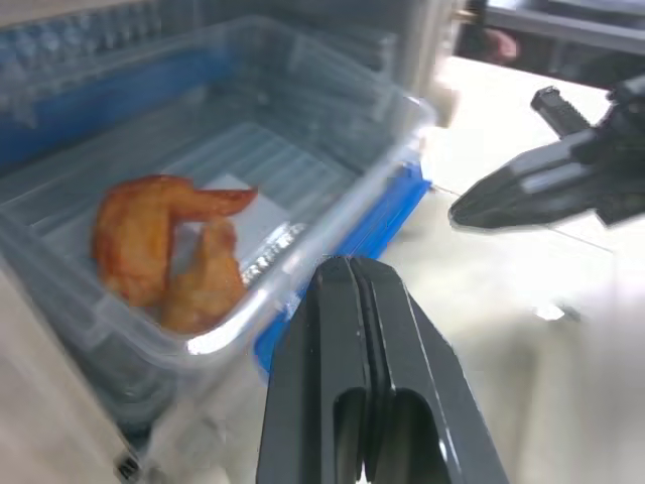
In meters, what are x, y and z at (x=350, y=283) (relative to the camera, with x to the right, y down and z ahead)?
(0.005, 0.008, 0.076)

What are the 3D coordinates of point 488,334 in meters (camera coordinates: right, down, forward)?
(0.094, 0.052, 0.225)

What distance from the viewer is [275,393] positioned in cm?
6.0

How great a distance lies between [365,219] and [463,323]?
8.3cm

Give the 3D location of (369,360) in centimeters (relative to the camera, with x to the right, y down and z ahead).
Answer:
(0.7, 1.8, 6.2)

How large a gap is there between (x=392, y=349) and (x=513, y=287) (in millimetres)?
217

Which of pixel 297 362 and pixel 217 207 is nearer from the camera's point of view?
pixel 297 362

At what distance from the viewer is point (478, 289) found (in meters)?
0.25

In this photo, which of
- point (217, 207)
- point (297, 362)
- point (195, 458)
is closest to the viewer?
point (297, 362)

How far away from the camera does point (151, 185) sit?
0.726ft

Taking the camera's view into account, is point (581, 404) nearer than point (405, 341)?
No

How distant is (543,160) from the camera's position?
0.606ft

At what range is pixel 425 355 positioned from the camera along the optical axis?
0.06m

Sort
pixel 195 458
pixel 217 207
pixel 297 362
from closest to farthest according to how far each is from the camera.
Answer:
pixel 297 362 → pixel 195 458 → pixel 217 207

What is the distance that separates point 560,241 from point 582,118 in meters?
0.13

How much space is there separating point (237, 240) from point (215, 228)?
14 millimetres

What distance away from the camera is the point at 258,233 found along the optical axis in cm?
23.1

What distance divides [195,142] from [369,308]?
0.25 m

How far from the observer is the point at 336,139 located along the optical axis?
29.3 centimetres

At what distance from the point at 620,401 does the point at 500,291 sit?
3.16 inches

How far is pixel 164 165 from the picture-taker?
0.26 m

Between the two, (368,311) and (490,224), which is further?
(490,224)

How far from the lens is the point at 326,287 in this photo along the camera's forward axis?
7.5cm
